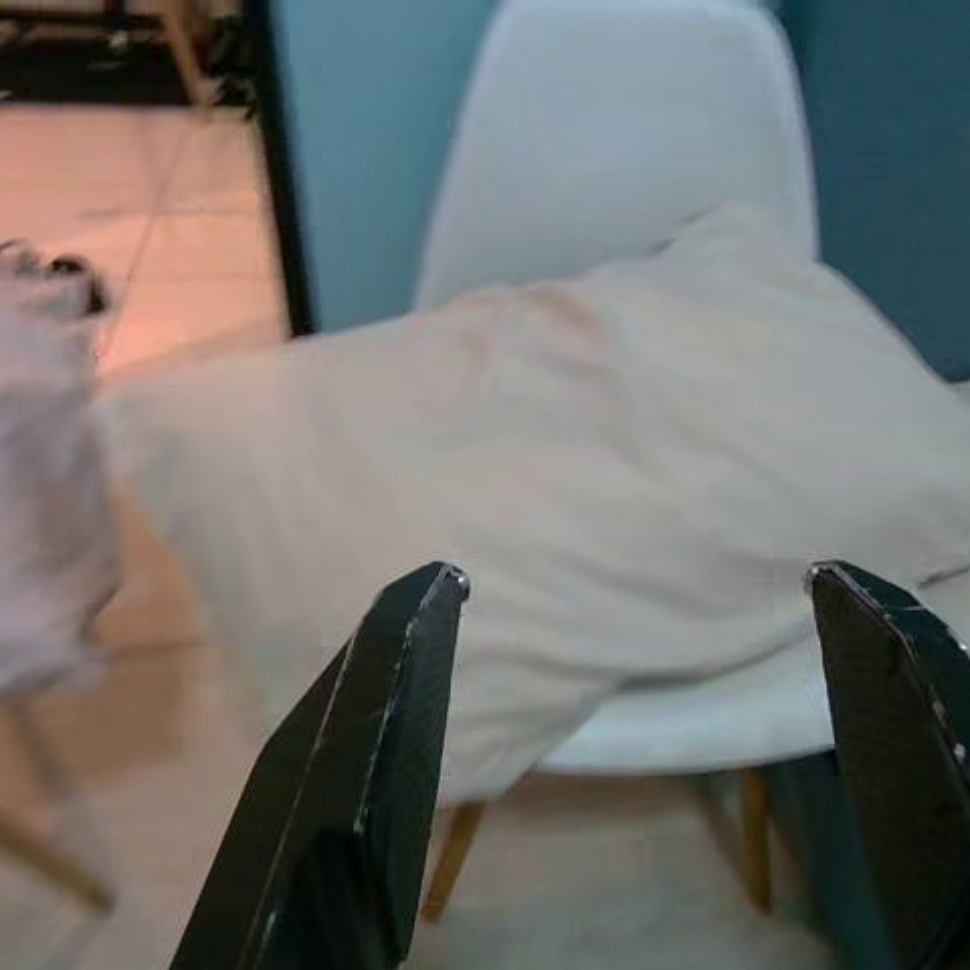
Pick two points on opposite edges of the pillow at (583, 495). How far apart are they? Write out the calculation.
Actual span ~ 30.5 cm
Edges: (486, 292), (669, 675)
Span in the image = sqrt((669 - 486)**2 + (675 - 292)**2) = 424 px
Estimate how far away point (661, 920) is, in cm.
81.9
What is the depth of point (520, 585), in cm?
49.3
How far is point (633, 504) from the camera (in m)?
0.518
